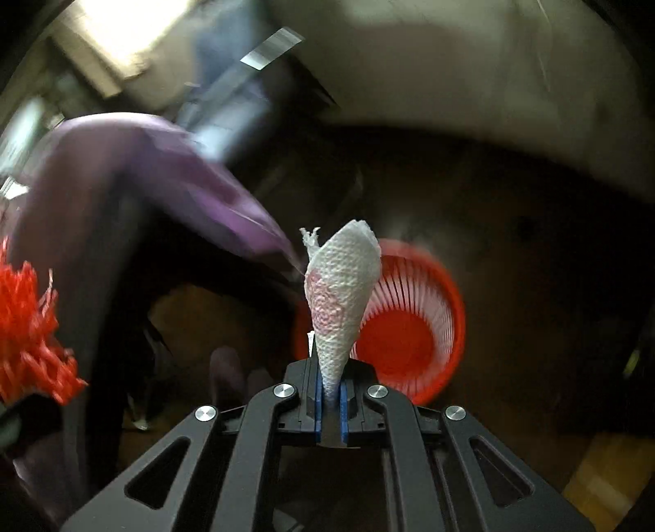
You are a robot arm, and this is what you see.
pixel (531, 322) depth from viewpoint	0.528 meters
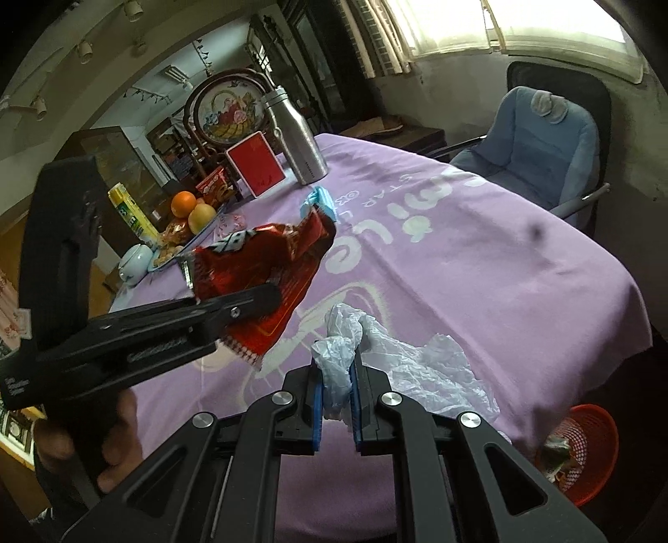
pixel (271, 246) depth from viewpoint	0.149 meters
